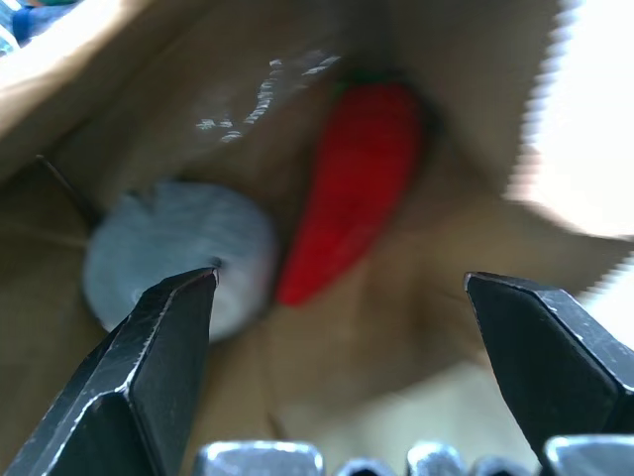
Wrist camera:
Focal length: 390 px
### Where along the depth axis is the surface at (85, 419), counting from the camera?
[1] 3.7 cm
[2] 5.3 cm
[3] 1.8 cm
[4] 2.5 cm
2

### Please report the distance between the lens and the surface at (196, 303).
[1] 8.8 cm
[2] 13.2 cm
1

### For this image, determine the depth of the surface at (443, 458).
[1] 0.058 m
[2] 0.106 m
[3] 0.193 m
1

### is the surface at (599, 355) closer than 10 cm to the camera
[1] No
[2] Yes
2

